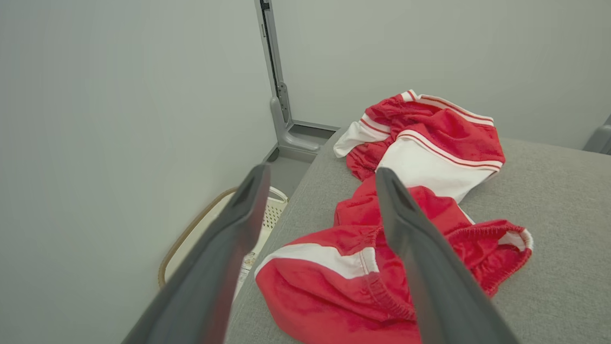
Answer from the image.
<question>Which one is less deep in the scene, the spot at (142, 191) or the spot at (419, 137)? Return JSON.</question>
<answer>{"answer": "spot at (419, 137)"}</answer>
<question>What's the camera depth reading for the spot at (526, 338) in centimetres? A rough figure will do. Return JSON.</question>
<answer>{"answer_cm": 23}</answer>
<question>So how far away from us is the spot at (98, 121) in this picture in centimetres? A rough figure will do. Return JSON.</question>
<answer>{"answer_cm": 40}</answer>
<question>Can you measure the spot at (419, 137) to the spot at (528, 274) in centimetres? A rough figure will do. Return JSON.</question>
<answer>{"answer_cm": 20}</answer>
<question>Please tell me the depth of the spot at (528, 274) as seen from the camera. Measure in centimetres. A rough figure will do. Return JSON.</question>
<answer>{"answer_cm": 27}</answer>
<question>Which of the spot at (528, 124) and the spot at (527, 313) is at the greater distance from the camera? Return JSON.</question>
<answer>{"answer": "spot at (528, 124)"}</answer>
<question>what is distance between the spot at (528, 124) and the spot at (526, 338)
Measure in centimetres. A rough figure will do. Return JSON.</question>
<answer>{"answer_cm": 71}</answer>
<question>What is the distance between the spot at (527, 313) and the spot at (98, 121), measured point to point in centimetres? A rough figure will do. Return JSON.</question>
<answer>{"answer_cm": 59}</answer>
